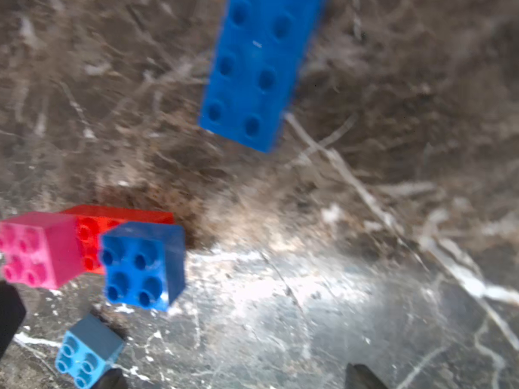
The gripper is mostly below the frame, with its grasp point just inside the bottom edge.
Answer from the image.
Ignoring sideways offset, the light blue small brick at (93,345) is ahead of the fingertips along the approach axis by 2.7 inches.
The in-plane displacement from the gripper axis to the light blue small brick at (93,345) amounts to 3.6 inches to the left and 2.5 inches down.
